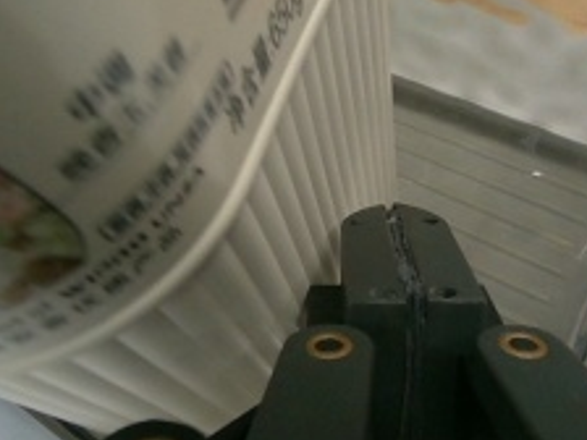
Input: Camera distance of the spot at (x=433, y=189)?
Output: 0.189 metres
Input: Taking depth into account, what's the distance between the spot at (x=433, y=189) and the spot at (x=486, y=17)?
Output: 0.057 metres
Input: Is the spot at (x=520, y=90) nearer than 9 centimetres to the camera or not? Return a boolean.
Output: false
